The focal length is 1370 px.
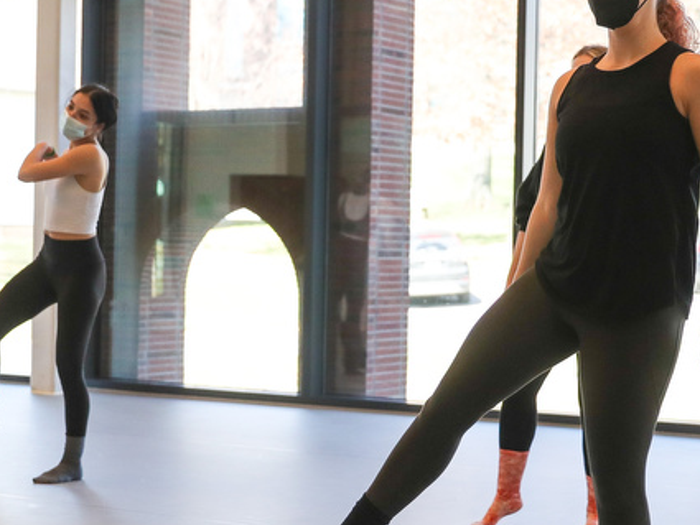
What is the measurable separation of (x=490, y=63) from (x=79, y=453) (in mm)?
3277

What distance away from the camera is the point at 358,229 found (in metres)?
7.34

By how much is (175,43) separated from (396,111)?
1.47 meters

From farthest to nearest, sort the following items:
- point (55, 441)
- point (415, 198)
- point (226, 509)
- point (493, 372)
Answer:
1. point (415, 198)
2. point (55, 441)
3. point (226, 509)
4. point (493, 372)

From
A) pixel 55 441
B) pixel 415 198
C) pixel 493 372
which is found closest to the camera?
pixel 493 372

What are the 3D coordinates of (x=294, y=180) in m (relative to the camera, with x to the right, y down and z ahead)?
(-0.31, -0.45, 7.48)

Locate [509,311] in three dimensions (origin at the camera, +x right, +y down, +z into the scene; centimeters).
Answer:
(30, 9, 255)

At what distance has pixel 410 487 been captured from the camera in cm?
254

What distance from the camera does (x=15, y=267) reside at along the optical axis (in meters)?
8.37

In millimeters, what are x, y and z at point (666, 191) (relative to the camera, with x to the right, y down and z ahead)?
(554, -124, 2431)

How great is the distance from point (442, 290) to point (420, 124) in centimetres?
88

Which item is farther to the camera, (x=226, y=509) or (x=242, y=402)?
(x=242, y=402)

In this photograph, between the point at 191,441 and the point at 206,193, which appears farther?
the point at 206,193

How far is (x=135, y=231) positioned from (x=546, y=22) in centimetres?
265

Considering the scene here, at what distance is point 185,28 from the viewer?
25.7 ft

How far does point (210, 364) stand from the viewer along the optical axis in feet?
25.2

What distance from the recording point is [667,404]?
663cm

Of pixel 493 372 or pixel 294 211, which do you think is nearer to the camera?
pixel 493 372

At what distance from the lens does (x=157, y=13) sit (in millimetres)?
7911

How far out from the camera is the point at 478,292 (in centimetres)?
711

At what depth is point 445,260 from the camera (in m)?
7.17

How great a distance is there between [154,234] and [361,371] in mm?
1509

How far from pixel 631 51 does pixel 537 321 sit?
0.53 metres
